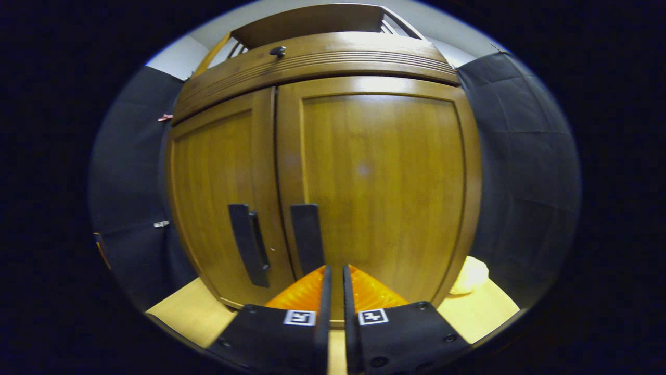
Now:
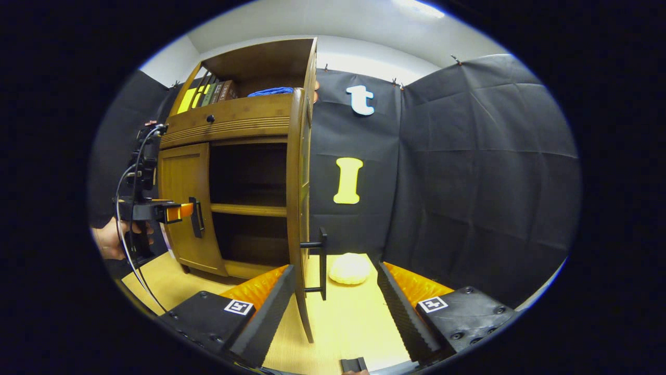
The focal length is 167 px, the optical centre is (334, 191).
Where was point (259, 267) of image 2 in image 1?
hidden
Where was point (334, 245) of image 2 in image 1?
hidden
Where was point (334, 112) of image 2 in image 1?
hidden
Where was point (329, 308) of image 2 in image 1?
hidden
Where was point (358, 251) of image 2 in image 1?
hidden
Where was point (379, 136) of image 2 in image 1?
hidden
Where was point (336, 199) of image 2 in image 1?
hidden
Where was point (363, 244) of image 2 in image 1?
hidden
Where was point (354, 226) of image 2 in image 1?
hidden
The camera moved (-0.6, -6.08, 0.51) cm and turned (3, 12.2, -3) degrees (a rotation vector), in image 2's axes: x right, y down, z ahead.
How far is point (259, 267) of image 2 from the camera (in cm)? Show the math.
In image 1: hidden, so can't triangulate
Estimated depth ~ 58.0 cm
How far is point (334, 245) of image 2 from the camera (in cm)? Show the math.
In image 1: hidden, so can't triangulate
Estimated depth ~ 110.9 cm
